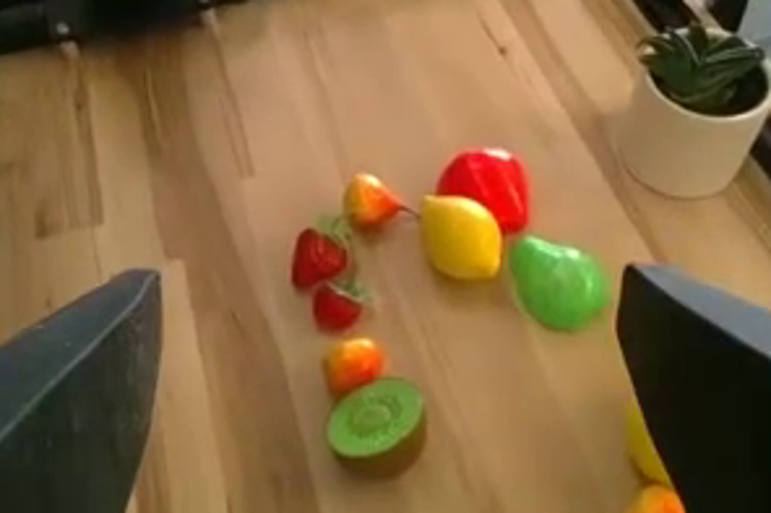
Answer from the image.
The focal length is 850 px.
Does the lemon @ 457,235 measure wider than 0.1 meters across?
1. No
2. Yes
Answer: 1
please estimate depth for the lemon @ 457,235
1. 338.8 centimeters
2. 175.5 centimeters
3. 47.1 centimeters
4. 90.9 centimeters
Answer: 3
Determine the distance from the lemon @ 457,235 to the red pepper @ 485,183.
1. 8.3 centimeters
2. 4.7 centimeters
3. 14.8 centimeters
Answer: 2
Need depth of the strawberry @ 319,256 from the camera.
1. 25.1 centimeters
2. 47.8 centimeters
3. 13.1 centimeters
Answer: 2
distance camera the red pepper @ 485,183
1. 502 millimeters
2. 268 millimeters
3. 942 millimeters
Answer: 1
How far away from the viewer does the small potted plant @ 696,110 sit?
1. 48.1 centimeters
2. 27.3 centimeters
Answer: 1
